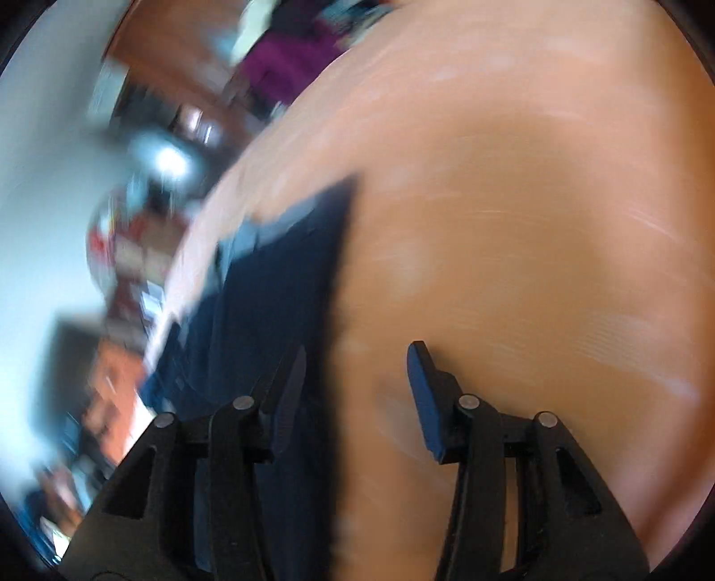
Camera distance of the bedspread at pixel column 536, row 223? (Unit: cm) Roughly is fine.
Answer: 10 cm
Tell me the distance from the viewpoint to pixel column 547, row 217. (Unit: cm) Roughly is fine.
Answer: 9 cm
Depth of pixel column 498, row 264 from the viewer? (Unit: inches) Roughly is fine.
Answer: 4 in
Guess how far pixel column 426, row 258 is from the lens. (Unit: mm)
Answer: 140 mm
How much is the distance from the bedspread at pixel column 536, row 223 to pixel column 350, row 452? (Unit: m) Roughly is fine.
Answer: 0.14 m
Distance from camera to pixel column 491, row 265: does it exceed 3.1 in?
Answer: Yes
